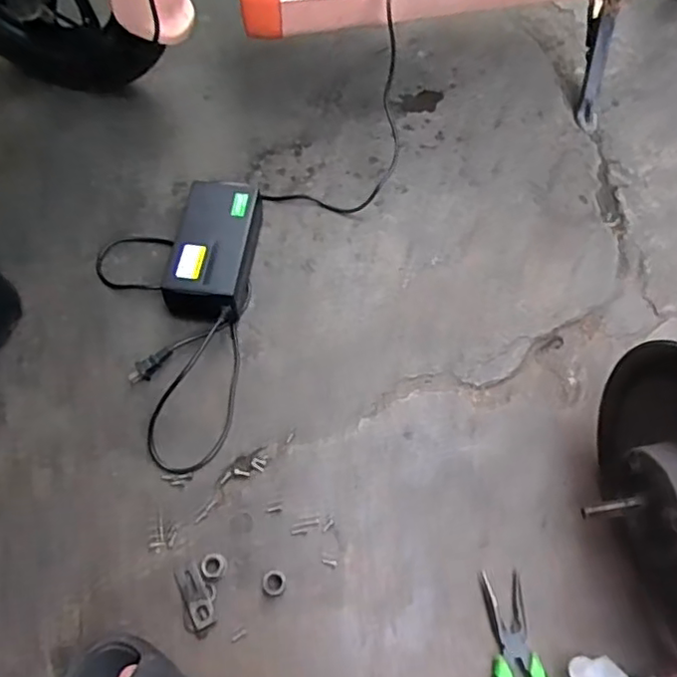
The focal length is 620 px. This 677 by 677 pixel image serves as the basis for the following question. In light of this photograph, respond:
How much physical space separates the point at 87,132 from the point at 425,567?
2.277 ft

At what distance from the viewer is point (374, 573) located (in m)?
0.62

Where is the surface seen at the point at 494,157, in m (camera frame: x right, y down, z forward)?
(0.211, -0.245, 0.837)

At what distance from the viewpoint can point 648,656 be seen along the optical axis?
0.59 meters

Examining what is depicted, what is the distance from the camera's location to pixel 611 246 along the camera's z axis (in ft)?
2.57

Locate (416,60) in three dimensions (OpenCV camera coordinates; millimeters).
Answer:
(114, -407, 902)

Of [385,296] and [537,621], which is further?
[385,296]

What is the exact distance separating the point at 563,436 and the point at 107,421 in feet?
1.64

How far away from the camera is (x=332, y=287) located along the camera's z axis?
0.76 metres

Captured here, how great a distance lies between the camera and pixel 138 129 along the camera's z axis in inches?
33.14

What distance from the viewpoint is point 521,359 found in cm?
72.0

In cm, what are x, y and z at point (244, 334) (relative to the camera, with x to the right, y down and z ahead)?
(-11.0, -0.5, 72.4)

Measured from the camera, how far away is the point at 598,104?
0.86 m

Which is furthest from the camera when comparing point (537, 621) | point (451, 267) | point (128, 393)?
point (451, 267)

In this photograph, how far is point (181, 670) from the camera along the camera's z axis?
0.58 m

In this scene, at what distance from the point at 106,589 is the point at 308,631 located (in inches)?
8.07

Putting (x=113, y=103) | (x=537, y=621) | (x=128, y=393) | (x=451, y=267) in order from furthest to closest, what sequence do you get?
(x=113, y=103), (x=451, y=267), (x=128, y=393), (x=537, y=621)

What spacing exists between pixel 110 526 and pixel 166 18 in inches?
22.66

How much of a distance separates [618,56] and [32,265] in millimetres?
854

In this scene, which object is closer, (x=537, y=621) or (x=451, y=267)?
(x=537, y=621)

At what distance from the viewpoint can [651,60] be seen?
89.1 centimetres

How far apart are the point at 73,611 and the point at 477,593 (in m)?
0.40

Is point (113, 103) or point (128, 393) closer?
point (128, 393)
